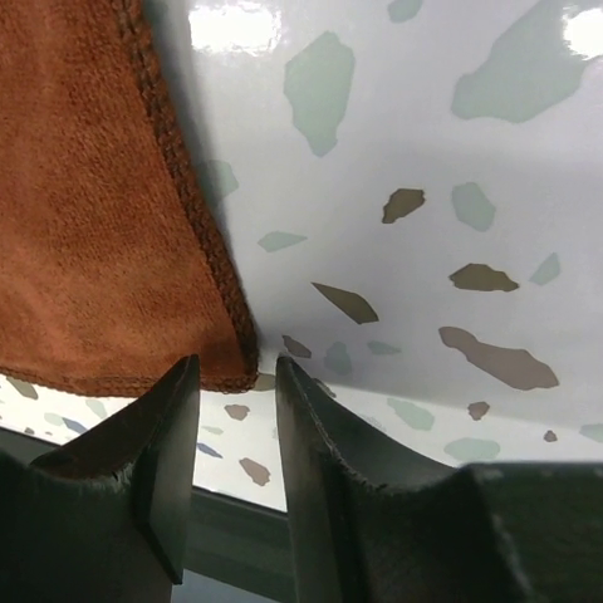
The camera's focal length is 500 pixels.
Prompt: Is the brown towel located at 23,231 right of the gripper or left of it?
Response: left

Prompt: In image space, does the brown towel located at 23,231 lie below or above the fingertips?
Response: above

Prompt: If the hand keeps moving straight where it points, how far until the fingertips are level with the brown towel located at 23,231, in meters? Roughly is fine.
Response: 0.02

